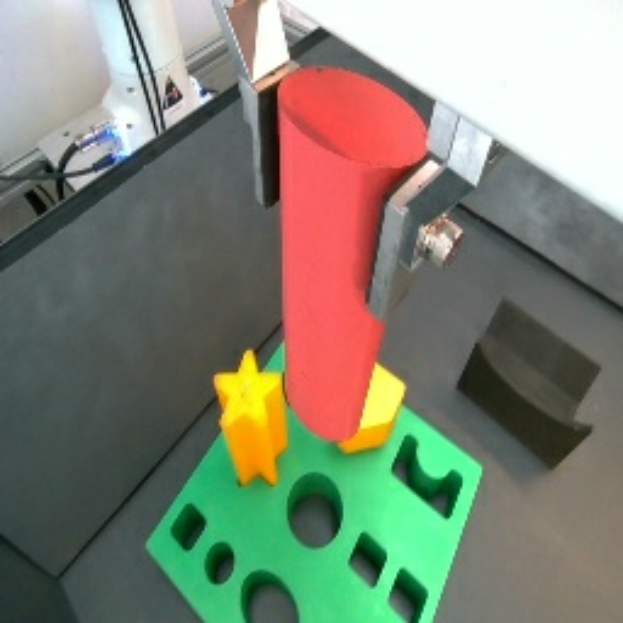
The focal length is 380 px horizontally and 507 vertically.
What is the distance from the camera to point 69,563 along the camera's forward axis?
378 mm

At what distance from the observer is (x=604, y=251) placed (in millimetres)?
516

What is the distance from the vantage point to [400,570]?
0.34 meters

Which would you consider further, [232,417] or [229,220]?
[229,220]

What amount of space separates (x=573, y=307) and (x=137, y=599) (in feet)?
1.95

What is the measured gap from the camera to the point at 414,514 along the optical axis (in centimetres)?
35.1

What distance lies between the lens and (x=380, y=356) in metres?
0.49

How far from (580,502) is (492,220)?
1.046 ft

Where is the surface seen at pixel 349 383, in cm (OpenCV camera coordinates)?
(2.3, 2.7, 19.7)

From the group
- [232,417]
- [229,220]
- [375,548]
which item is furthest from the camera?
[229,220]

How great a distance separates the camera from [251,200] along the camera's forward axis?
0.48 m

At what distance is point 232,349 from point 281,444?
0.14 m

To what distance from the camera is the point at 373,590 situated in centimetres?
32.3

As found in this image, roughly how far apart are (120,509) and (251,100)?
389mm

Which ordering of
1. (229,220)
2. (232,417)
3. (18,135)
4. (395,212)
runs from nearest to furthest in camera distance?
(395,212), (232,417), (229,220), (18,135)

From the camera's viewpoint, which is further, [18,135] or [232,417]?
[18,135]

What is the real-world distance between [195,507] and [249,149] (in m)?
0.32

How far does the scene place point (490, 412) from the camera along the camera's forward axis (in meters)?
0.44

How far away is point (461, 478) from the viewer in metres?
0.37

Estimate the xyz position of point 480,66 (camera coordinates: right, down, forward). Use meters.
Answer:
(0.033, -0.035, 0.071)

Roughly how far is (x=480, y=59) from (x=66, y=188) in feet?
2.60

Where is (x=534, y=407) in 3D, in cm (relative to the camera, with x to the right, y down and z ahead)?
(23.9, 7.3, 39.3)
